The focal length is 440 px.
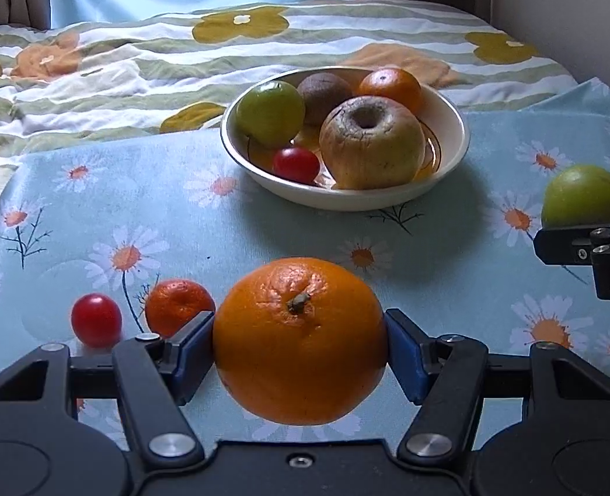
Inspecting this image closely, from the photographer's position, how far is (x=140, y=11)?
53.32 inches

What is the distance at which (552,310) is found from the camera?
24.1 centimetres

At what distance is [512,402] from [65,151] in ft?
1.389

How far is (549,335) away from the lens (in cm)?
22.9

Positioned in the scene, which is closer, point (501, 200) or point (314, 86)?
point (501, 200)

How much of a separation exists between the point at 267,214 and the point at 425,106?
7.03 inches

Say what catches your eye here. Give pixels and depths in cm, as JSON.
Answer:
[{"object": "big yellowish apple", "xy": [372, 149], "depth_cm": 26.1}, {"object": "white bowl", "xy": [453, 120], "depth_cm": 33.8}, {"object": "flowered quilt", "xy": [45, 73], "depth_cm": 95.7}, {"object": "small mandarin", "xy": [177, 304], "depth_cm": 21.9}, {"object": "cherry tomato", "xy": [96, 319], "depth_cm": 22.1}]

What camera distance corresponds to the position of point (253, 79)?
0.835 m

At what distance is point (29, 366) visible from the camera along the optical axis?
0.271ft

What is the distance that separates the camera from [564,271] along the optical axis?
10.31 inches

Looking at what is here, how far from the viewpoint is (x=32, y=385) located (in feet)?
0.261

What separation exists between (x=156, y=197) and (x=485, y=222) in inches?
9.77

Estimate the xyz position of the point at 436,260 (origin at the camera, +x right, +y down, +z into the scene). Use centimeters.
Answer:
(8.5, 0.9, 27.4)

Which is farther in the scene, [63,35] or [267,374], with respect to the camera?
[63,35]

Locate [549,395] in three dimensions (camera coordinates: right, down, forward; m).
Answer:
(0.049, 0.030, 0.074)

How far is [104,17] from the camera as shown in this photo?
4.400 ft

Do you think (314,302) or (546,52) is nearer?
(314,302)

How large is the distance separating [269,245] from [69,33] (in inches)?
47.18
